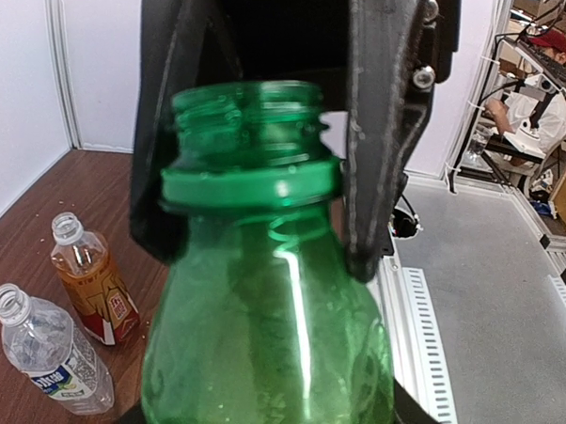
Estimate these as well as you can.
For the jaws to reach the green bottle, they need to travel 0.002 m left, 0.046 m up and 0.026 m back.
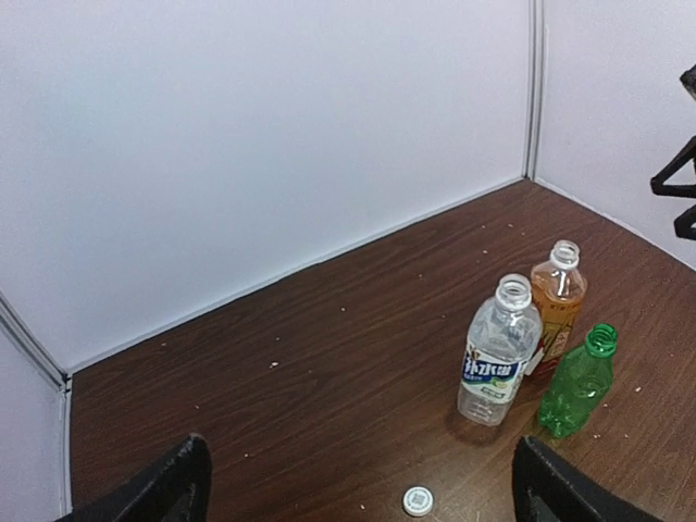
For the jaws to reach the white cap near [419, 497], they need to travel 0.061 m right, 0.255 m down and 0.136 m forward.
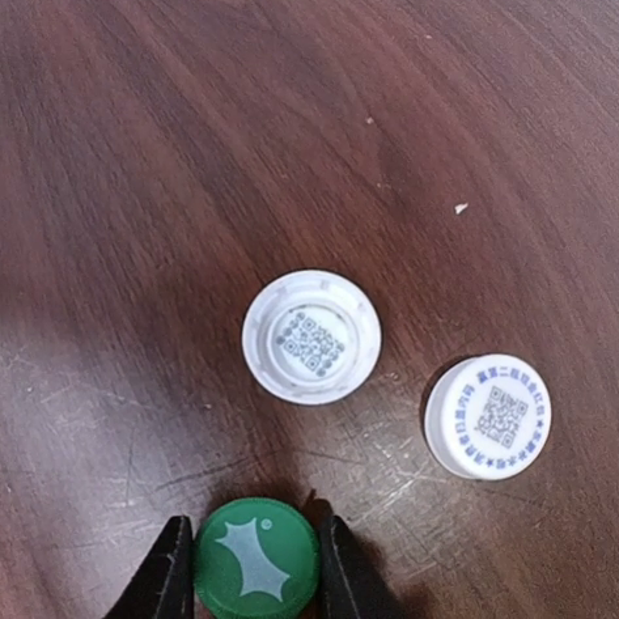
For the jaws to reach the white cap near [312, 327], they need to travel 0.013 m right, 0.041 m up and 0.028 m forward.
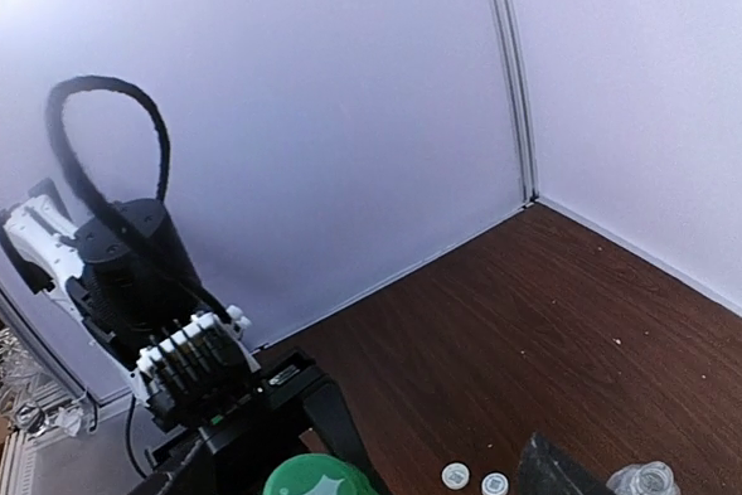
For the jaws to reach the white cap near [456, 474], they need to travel 0.110 m right, 0.340 m down and 0.231 m forward.
